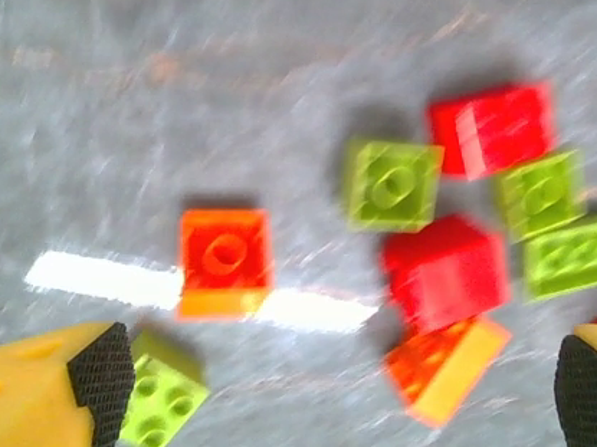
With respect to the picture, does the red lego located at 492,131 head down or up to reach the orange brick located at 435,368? Down.
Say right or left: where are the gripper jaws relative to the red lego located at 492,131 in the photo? Left.
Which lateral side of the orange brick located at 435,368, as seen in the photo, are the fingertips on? Left.
